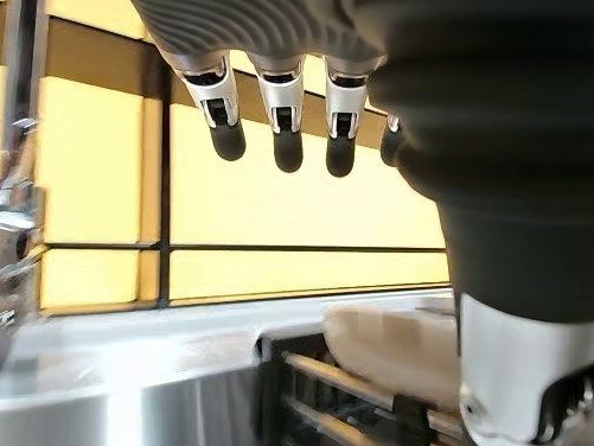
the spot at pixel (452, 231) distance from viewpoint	2.7 inches
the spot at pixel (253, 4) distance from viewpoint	2.8 inches
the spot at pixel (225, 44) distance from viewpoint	3.4 inches
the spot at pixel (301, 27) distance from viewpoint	3.0 inches
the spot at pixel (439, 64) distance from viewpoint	2.1 inches
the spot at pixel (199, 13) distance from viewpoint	3.0 inches
